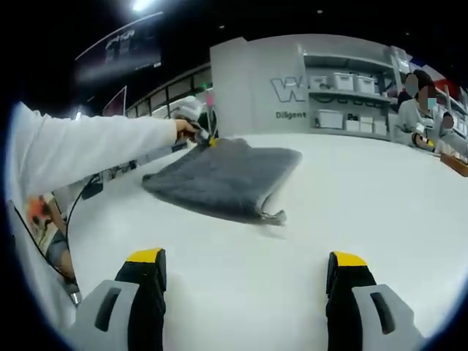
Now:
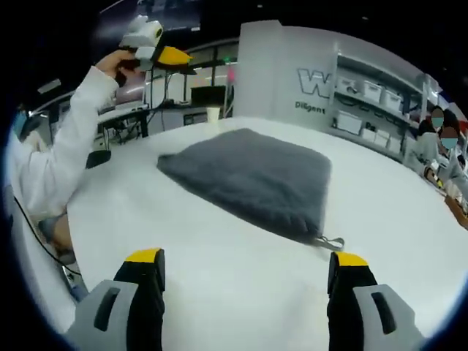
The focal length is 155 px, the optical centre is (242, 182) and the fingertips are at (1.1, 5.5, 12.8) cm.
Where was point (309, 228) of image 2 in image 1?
[249, 207]
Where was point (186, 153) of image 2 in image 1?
[164, 171]
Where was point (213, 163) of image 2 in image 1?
[185, 173]
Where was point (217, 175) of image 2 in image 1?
[187, 182]
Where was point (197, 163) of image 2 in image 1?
[173, 176]
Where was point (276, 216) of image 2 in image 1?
[228, 204]
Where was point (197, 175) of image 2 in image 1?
[172, 186]
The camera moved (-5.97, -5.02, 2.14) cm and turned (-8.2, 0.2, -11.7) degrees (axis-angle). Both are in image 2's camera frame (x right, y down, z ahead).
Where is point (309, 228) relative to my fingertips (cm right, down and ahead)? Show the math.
In image 1: (249, 207)
Lens distortion: too large to triangulate
Estimated depth ≈ 16.0 cm
Right of the camera ≈ 7.6 cm
Down from the camera ≈ 5.3 cm
From the fingertips = (right, down, depth) - fingertips = (7.6, 5.3, 16.0) - (1.1, 5.5, 12.8) = (6.5, -0.2, 3.2) cm
Would closing now pinch that exact spot? no
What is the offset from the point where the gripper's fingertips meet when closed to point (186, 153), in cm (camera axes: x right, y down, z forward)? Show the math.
In image 1: (164, 171)
Lens distortion: too large to triangulate
Estimated depth ≈ 31.0 cm
Right of the camera ≈ -12.1 cm
Down from the camera ≈ -6.0 cm
From the fingertips = (right, down, depth) - fingertips = (-12.1, -6.0, 31.0) - (1.1, 5.5, 12.8) = (-13.2, -11.5, 18.2) cm
Would closing now pinch that exact spot? no
